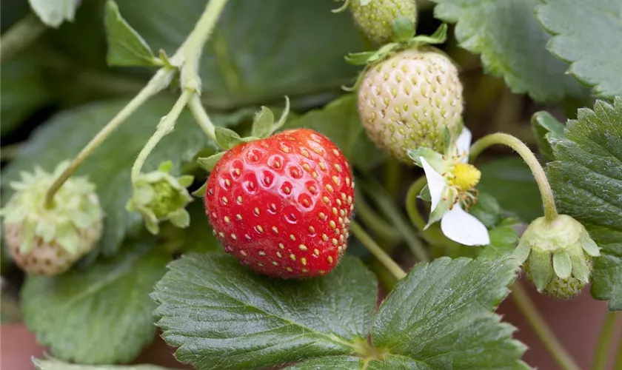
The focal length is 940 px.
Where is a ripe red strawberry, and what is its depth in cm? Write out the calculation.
Location: (282, 204)
Opposite edges: (217, 164), (346, 243)
Apparent size = √((346 − 217)² + (243 − 164)²) = 151 px
Real size ≈ 2.9 cm
Distance = focal length × real size ÷ apparent size = 940 × 2.9 ÷ 151 = 18.1 cm
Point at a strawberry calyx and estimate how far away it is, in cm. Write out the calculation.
Location: (395, 46)
Opposite edges: (342, 86), (445, 23)
Apparent size = √((445 − 342)² + (86 − 23)²) = 121 px
Real size ≈ 2.5 cm
Distance = focal length × real size ÷ apparent size = 940 × 2.5 ÷ 121 = 19.4 cm
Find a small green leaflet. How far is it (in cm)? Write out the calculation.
Location: (97, 307)
Opposite edges: (35, 332), (164, 273)
Apparent size = √((164 − 35)² + (332 − 273)²) = 142 px
Real size ≈ 3.4 cm
Distance = focal length × real size ÷ apparent size = 940 × 3.4 ÷ 142 = 22.5 cm
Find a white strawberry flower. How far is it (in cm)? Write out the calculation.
Location: (453, 189)
Opposite edges: (446, 130), (466, 244)
Apparent size = √((466 − 446)² + (244 − 130)²) = 116 px
Real size ≈ 2.3 cm
Distance = focal length × real size ÷ apparent size = 940 × 2.3 ÷ 116 = 18.6 cm
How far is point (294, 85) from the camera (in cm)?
27.0
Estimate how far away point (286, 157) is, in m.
0.180
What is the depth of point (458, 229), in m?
0.189
